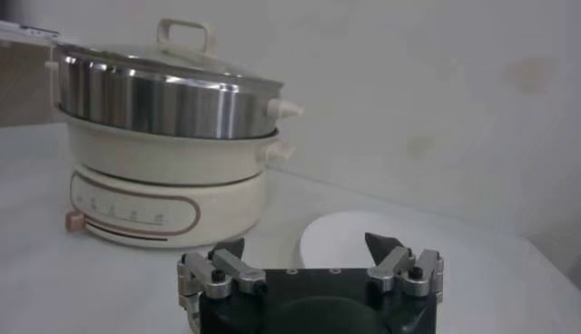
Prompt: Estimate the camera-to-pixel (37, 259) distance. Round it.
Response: 13 inches

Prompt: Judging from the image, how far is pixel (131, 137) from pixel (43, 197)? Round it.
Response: 10 inches

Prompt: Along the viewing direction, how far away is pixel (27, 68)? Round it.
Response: 32 inches

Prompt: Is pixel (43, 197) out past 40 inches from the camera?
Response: no

